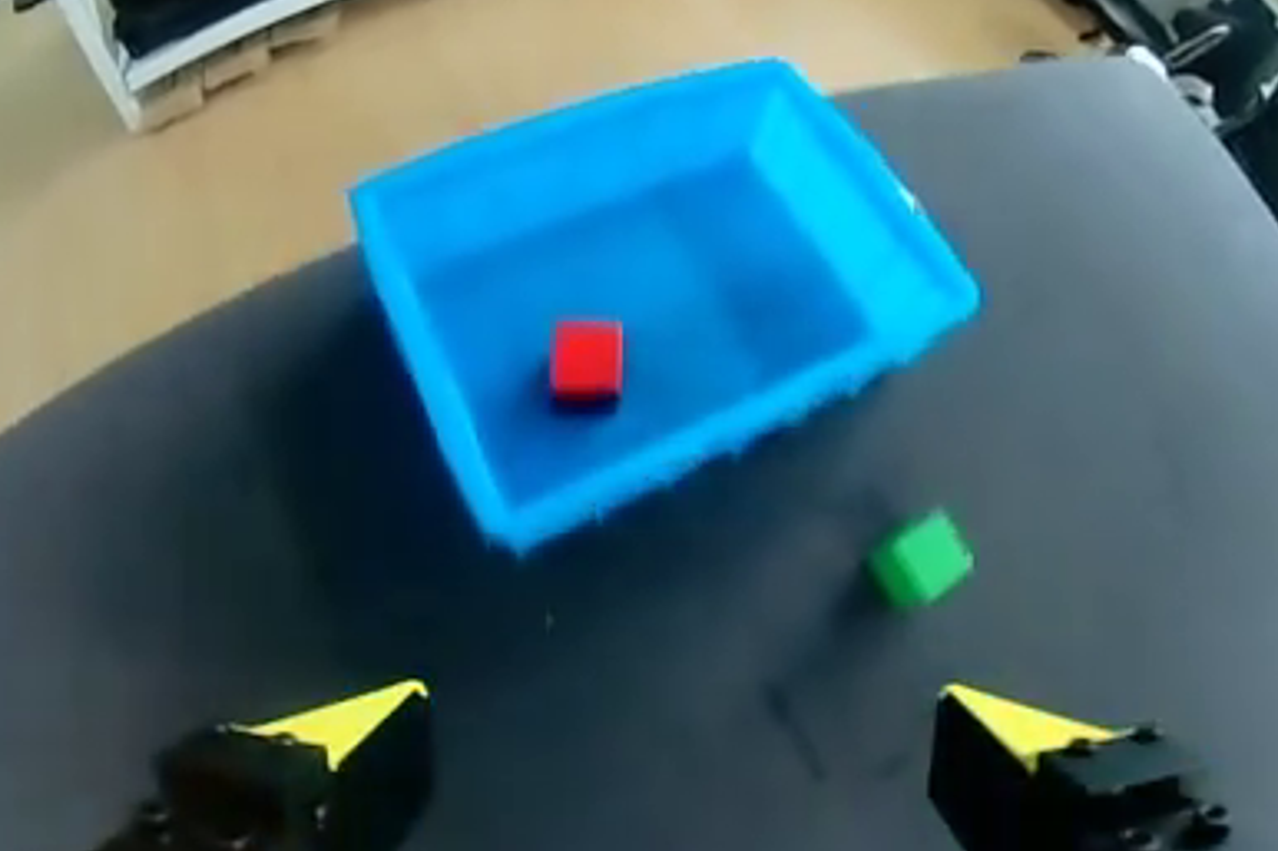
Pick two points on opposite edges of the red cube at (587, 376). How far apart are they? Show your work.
Physical size ≈ 3.6 cm
Edge pixels: (587, 322), (587, 408)
Size in pixels = 408 - 322 = 86 px
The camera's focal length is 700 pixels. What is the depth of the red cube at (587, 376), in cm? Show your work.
Distance from the camera = focal length * physical size / size in pixels = 700 * 3.6 / 86 = 29.3 cm
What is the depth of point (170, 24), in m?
1.022
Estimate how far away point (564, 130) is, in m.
0.286
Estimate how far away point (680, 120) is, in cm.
31.9
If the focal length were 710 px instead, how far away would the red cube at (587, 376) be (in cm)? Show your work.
Distance from the camera = focal length * physical size / size in pixels = 710 * 3.6 / 86 = 29.7 cm
